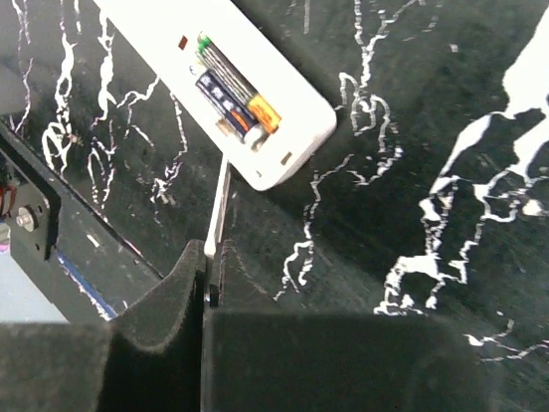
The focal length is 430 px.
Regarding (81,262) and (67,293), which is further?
(67,293)

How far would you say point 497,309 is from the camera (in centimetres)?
14.6

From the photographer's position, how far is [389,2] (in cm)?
13.1

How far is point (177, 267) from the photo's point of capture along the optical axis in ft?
0.374

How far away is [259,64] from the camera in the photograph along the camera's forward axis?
0.147m

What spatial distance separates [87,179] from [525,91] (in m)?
0.225

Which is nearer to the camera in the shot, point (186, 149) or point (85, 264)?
point (186, 149)

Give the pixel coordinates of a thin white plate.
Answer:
[219, 204]

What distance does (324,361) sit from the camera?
0.033m

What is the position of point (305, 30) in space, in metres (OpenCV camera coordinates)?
(0.010, -0.060, 0.148)

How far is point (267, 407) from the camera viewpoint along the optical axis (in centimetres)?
3.0

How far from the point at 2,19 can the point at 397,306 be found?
0.274m

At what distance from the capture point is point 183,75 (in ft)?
0.517

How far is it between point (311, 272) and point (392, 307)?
3.4 cm

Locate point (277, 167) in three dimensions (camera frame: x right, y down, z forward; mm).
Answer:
(1, -14, 153)

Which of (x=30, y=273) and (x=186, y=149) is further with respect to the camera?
(x=30, y=273)

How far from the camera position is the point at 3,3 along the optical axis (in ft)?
0.791

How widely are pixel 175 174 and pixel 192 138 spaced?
0.078 feet
